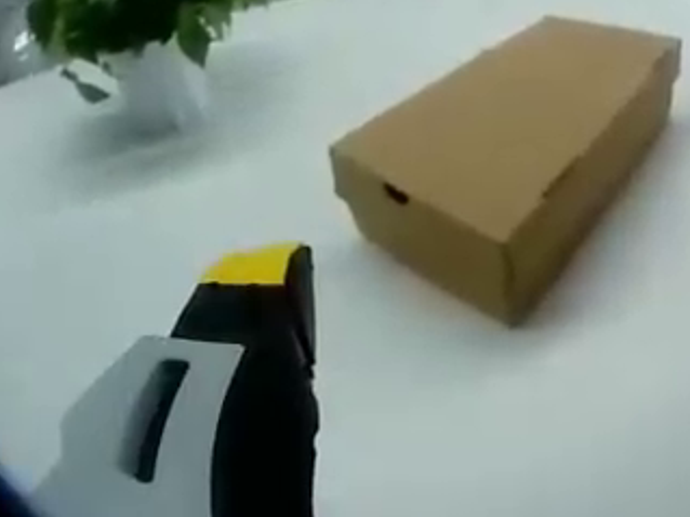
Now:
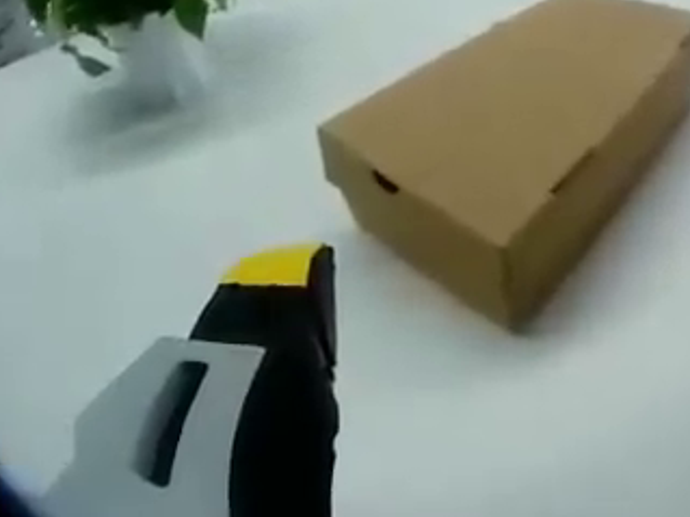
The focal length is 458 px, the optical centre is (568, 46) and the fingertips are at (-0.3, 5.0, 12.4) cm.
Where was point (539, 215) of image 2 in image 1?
[532, 217]
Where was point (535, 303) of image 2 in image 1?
[530, 301]
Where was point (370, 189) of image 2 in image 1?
[380, 201]
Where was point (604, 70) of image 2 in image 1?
[583, 91]
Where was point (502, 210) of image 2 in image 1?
[500, 214]
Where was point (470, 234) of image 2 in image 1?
[473, 233]
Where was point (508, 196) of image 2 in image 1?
[503, 202]
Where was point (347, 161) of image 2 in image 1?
[357, 176]
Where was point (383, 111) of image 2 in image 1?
[385, 132]
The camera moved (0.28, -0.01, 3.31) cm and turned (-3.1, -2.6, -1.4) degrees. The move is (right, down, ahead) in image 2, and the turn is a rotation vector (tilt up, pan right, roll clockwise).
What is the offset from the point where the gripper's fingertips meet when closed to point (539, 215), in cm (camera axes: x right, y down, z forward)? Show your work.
Match in image 1: (532, 217)
Lens distortion: too large to triangulate
Estimated depth ≈ 20.3 cm
Right of the camera ≈ -1.3 cm
Down from the camera ≈ 7.9 cm
From the fingertips = (right, down, depth) - fingertips = (-1.3, 7.9, 20.3) - (-0.3, 5.0, 12.4) = (-1.0, 2.9, 7.9) cm
Would closing now pinch that exact spot? no
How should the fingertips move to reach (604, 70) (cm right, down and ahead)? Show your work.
Match in image 1: (583, 91)
Lens distortion: small
With the camera's turn undone = (583, 91) rotated by (3.1, 2.6, 1.4) degrees = (603, 67)
Parallax in y = 67 - 70 = -3 px, too small to triangulate
Estimated depth ≈ 31.8 cm
Right of the camera = (x - centre x) × depth / focal length = (604 - 568) × 31.8 / 458 = 2.5 cm
Down from the camera = (y - centre y) × depth / focal length = (70 - 46) × 31.8 / 458 = 1.7 cm
From the fingertips = (right, down, depth) - fingertips = (2.5, 1.7, 31.8) - (-0.3, 5.0, 12.4) = (2.8, -3.3, 19.4) cm
Would closing now pinch that exact spot? no
